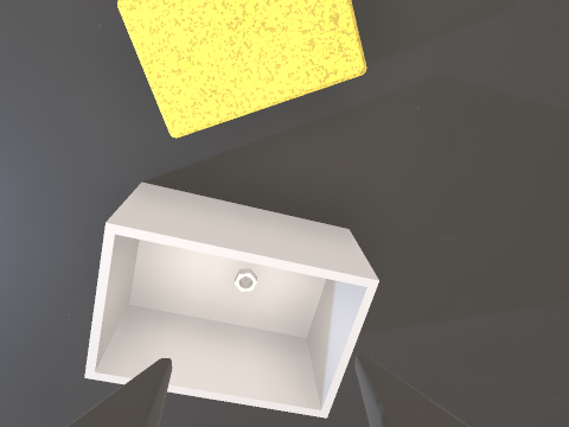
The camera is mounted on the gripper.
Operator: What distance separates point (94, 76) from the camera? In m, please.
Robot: 0.232 m.
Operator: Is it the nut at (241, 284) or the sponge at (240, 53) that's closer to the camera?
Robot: The sponge.
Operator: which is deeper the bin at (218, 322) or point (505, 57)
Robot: The bin at (218, 322).
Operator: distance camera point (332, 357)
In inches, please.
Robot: 9.4 in.
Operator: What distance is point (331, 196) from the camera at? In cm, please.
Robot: 26.7 cm.
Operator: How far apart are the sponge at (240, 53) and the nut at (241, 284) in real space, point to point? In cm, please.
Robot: 14.3 cm.
